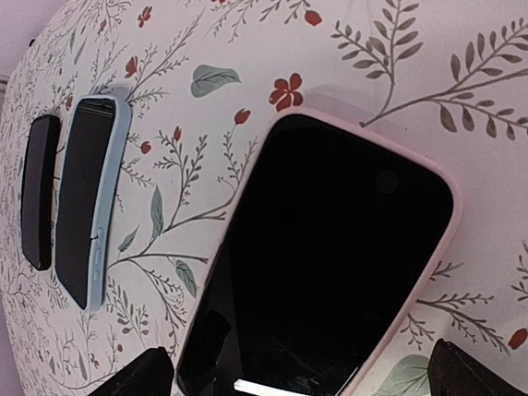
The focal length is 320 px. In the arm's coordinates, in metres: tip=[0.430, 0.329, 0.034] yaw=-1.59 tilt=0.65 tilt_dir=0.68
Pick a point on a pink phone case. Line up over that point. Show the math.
Pink phone case: at (364, 134)
Spot straight below the gripper: (316, 352)
Error right in the image ≈ 0.020 m
Error up in the image ≈ 0.075 m
Image right, in the arm's axes = (cos(yaw), sin(yaw)) = (cos(-1.59), sin(-1.59)) = (-0.019, -1.000)
Image up, in the arm's axes = (-sin(yaw), cos(yaw)) = (1.000, -0.019)
Move = error right · image right + error up · image up = 0.020 · (-0.019, -1.000) + 0.075 · (1.000, -0.019) = (0.075, -0.021) m
Target = tip + move = (0.430, 0.329) + (0.075, -0.021) = (0.505, 0.308) m
Distance to move = √(0.075² + (-0.021)²) = 0.078 m
Lined up before the move (within 0.02 m)? 0.078 ≥ 0.02, so no
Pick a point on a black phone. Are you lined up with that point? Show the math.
Black phone: at (44, 134)
Spot straight below the gripper: (316, 352)
Error right in the image ≈ -0.264 m
Error up in the image ≈ 0.132 m
Image right, in the arm's axes = (cos(yaw), sin(yaw)) = (cos(-1.59), sin(-1.59)) = (-0.019, -1.000)
Image up, in the arm's axes = (-sin(yaw), cos(yaw)) = (1.000, -0.019)
Move = error right · image right + error up · image up = -0.264 · (-0.019, -1.000) + 0.132 · (1.000, -0.019) = (0.137, 0.261) m
Target = tip + move = (0.430, 0.329) + (0.137, 0.261) = (0.567, 0.590) m
Distance to move = √(0.137² + 0.261²) = 0.295 m
Lined up (within 0.02 m)? 0.295 ≥ 0.02, so no
